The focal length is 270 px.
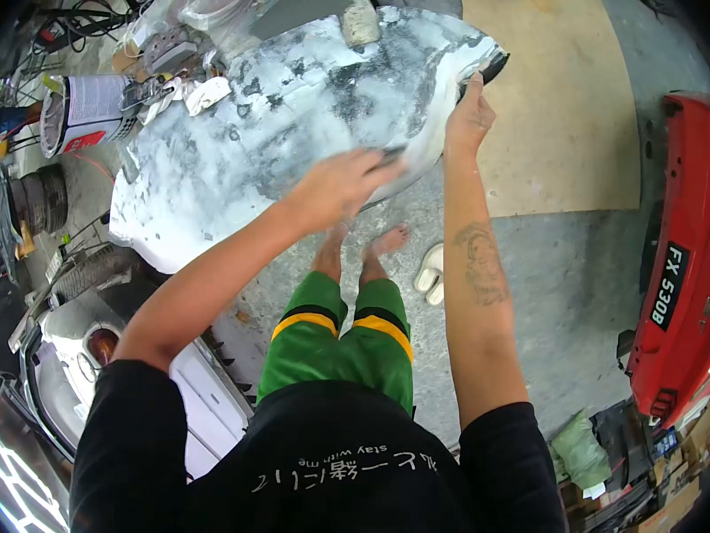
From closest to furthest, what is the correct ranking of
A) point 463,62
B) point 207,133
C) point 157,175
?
point 463,62 < point 207,133 < point 157,175

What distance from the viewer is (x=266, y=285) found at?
1442 mm

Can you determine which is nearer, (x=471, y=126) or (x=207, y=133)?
(x=471, y=126)

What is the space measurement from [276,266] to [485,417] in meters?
1.32

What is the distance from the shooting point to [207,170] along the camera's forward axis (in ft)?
1.36

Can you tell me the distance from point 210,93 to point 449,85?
0.38 m

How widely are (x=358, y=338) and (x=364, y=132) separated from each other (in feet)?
1.42

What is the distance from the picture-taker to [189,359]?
1.21 m

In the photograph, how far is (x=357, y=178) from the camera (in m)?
0.30

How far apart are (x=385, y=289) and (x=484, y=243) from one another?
55.4 centimetres

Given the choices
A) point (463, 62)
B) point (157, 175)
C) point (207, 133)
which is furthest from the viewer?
point (157, 175)

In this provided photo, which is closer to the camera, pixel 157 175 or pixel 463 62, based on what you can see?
pixel 463 62

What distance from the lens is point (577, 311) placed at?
1321 mm

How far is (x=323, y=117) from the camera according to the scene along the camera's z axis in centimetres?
35.9

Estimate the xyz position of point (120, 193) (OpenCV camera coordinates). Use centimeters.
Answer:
(-57.4, -18.3, 46.3)

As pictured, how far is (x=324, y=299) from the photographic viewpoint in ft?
2.41

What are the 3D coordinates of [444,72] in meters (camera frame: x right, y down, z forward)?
(0.132, -0.284, 0.307)

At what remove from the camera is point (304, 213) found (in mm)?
307

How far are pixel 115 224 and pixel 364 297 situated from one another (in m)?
0.76

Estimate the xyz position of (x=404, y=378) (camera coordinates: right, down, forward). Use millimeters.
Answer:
(104, 233, 530)

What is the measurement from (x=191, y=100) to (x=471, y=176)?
0.46 m

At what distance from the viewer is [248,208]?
436 mm
